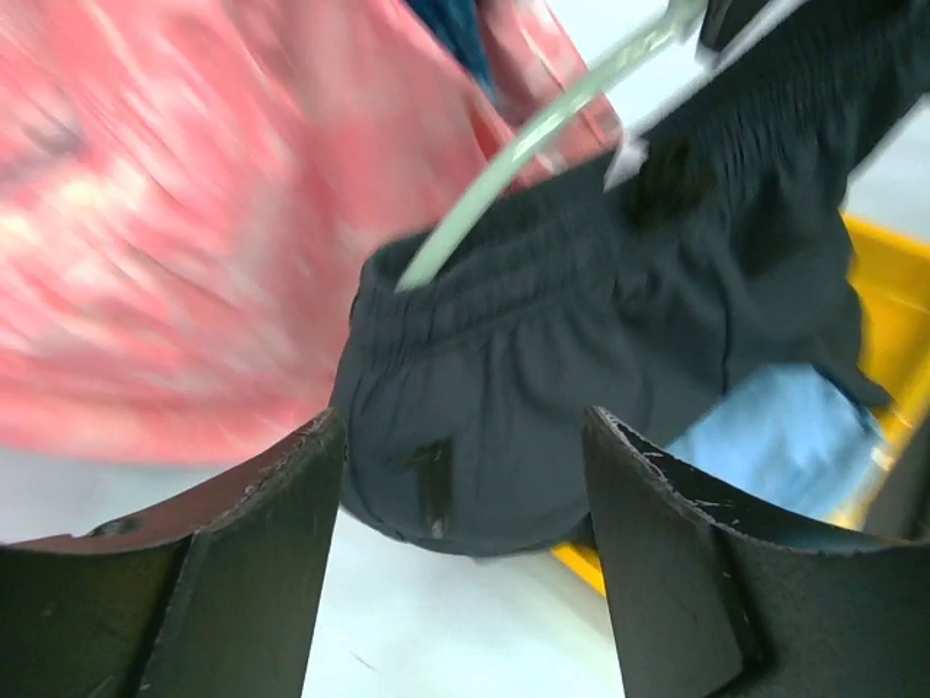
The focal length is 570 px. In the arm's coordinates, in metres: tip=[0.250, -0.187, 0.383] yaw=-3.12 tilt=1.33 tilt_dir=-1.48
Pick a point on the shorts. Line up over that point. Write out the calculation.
Shorts: pixel (581, 364)
Where the gripper would land: (549, 509)
Offset right in the picture ≈ 0.024 m
Offset up in the picture ≈ 0.057 m
Picture right, in the arm's axes = (cos(yaw), sin(yaw)) = (cos(-3.12), sin(-3.12)) = (-1.000, -0.022)
Picture up, in the arm's axes = (-sin(yaw), cos(yaw)) = (0.022, -1.000)
Move = offset right * picture right + offset up * picture up = 0.024 * (-1.000, -0.022) + 0.057 * (0.022, -1.000) = (-0.023, -0.058) m
Goal = tip + move = (0.250, -0.187) + (-0.023, -0.058) = (0.227, -0.245) m
Distance to move = sqrt((-0.023)^2 + (-0.058)^2) = 0.062 m
Lined up before the move (within 0.02 m)? 0.062 >= 0.02, so no
